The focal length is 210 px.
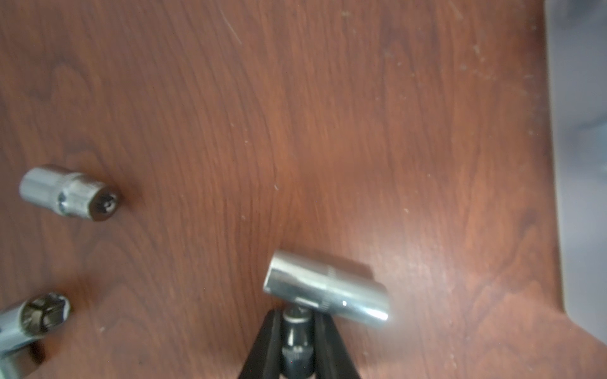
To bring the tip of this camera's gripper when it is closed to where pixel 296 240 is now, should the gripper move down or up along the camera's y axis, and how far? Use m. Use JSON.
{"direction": "up", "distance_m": 0.031}

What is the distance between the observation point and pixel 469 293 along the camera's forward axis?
95mm

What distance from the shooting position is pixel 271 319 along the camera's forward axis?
0.084 metres

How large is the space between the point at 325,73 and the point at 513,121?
7.9 cm

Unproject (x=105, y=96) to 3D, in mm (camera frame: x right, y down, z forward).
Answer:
(-83, -39, 90)

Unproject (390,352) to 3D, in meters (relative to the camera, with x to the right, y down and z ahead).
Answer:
(0.043, 0.070, 0.099)

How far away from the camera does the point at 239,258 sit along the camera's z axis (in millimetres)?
96

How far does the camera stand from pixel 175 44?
0.088 m

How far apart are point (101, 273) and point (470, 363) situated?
177mm

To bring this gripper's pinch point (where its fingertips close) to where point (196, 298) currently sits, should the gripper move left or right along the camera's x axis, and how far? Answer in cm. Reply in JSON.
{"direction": "left", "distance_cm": 4.8}

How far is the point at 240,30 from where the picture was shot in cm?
8.6

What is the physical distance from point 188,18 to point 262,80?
0.038m

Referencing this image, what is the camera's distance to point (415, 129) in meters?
0.088

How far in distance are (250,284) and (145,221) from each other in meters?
0.054

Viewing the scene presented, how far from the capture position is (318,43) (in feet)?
0.283

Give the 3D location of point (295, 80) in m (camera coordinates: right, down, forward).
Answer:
(-0.002, -0.044, 0.088)

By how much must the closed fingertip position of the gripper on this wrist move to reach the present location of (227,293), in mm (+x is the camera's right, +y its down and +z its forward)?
(-34, -7, 3)

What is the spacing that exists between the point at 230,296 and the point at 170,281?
2.8 centimetres

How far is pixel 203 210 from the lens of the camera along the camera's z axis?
0.094 m

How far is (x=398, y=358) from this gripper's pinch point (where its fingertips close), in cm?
5.2

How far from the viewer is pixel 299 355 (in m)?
0.073

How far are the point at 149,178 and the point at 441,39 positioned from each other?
13.4 centimetres
